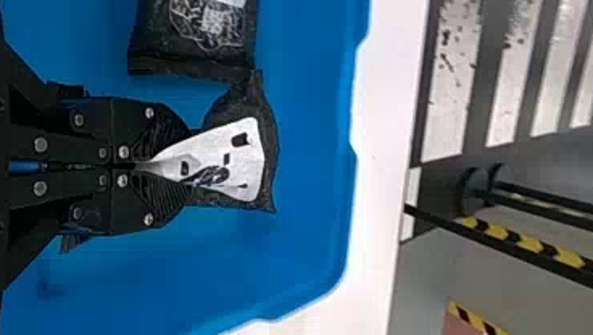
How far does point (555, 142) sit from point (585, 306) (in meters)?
1.82

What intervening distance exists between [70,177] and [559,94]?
11.931ft

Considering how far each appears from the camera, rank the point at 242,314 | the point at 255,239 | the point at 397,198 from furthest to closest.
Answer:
the point at 397,198 > the point at 255,239 > the point at 242,314

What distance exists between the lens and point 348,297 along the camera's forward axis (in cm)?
43.5

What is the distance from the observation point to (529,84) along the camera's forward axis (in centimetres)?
243.7

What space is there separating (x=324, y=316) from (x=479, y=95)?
6.675ft

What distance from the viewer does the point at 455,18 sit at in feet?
5.59

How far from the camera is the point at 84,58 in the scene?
0.21 meters

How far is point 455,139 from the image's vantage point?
78.61 inches

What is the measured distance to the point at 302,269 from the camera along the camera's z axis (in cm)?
29.2

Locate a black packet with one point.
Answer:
(237, 168)

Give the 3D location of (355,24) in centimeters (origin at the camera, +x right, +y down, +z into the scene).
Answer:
(4.1, -9.9, 24.1)

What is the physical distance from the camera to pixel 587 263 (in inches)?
71.12

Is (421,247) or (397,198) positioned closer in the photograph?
(397,198)

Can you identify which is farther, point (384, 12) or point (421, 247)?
point (421, 247)

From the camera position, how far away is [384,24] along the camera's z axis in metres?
0.36

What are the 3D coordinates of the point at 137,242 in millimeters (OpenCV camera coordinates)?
(-119, 56, 262)

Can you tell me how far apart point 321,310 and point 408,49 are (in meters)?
0.32
